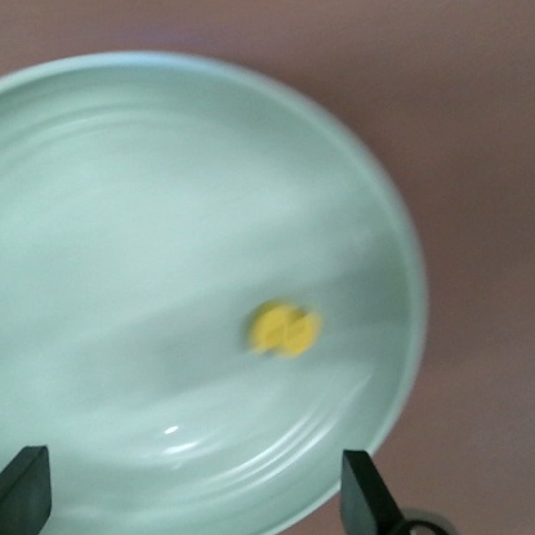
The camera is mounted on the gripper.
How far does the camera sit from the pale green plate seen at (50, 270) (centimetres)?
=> 17.8 centimeters.
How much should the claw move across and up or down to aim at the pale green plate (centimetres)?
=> 5.4 centimeters left; 6.1 centimeters up.
